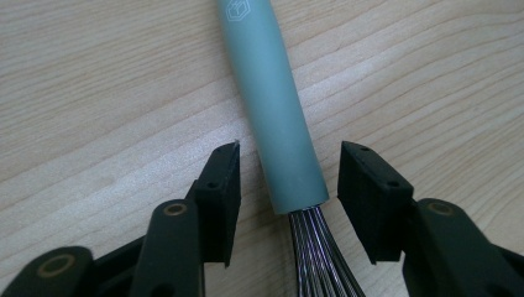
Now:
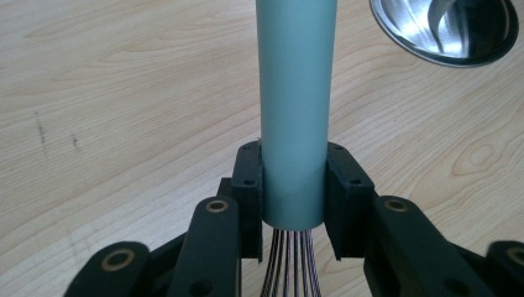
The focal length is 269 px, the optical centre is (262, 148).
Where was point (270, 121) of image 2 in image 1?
moved
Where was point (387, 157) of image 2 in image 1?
[455, 171]
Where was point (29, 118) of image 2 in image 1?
out of view
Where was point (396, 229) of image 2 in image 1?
on the gripper
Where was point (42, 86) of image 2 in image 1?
out of view
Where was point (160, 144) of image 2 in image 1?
[87, 125]
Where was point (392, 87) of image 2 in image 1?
[480, 50]
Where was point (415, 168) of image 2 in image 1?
[496, 192]
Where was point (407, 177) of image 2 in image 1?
[481, 205]
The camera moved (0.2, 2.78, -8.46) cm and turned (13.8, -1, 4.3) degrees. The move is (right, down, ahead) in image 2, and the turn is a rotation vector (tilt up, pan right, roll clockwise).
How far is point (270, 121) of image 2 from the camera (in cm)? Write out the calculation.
Same point in image 1: it moved, so can't triangulate
Estimated depth ≈ 8.1 cm
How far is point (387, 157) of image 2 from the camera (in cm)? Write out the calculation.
Same point in image 1: (455, 171)
Lens distortion: small
Without the rotation = (455, 171) rotated by (-13.8, 1, -4.3) degrees = (475, 224)
Shift in x = 475 − 387 = 88 px
Pixels from centre = 475 − 262 = 213 px
Depth = (focal length × move right − pixels from centre × move ahead) / shift = (269 × 0.2 − 213 × (-8.46)) / 88 = (53.8 − (-1801.98)) / 88 = 1855.78 / 88 = 21.1 cm
